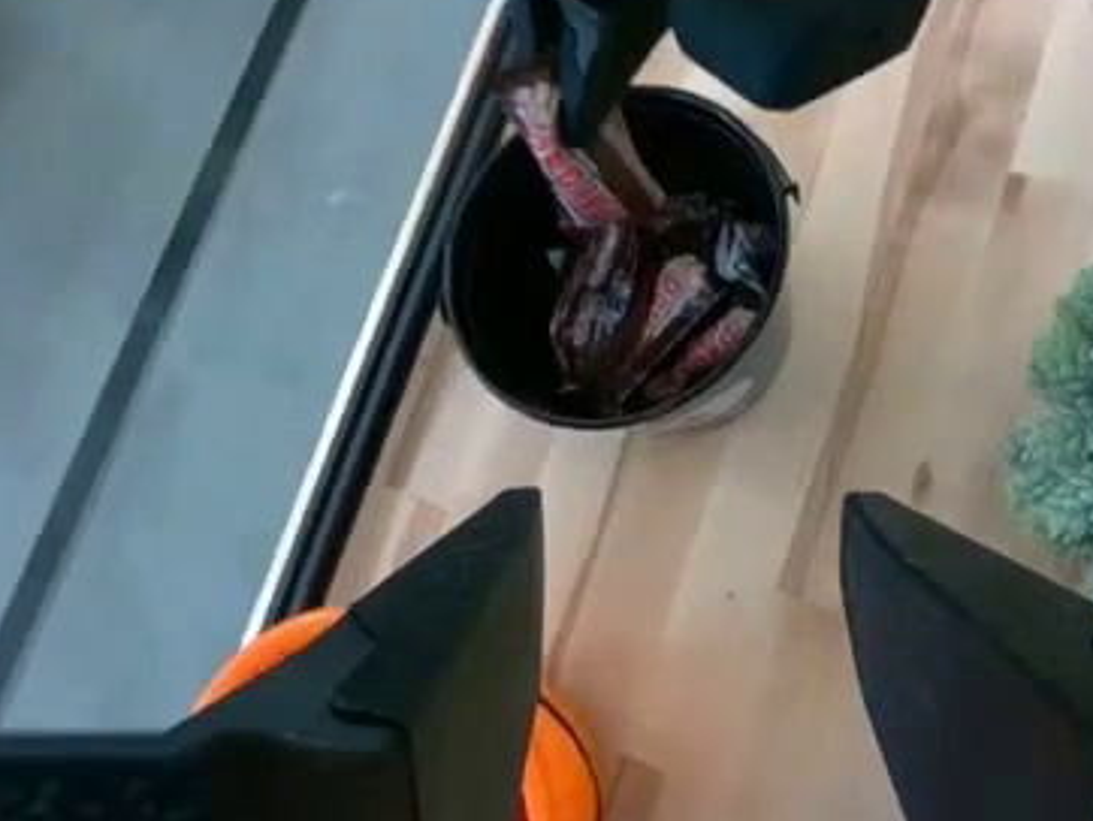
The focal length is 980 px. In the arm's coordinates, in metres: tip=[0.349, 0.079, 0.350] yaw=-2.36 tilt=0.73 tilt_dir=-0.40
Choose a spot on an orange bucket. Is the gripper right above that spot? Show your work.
Orange bucket: at (554, 792)
Spot straight below the gripper: (899, 643)
Gap right in the image: about -0.114 m
Gap up in the image: about -0.053 m
Image right, in the arm's axes = (cos(yaw), sin(yaw)) = (cos(-2.36), sin(-2.36)) = (-0.710, -0.704)
Image up, in the arm's axes = (-sin(yaw), cos(yaw)) = (0.704, -0.710)
Move = gap right * image right + gap up * image up = -0.114 * (-0.710, -0.704) + (-0.053) * (0.704, -0.710) = (0.044, 0.118) m
Goal = tip + move = (0.349, 0.079) + (0.044, 0.118) = (0.393, 0.197) m
Distance to move = sqrt(0.044^2 + 0.118^2) = 0.126 m
Lined up (within 0.02 m)? 0.126 >= 0.02, so no
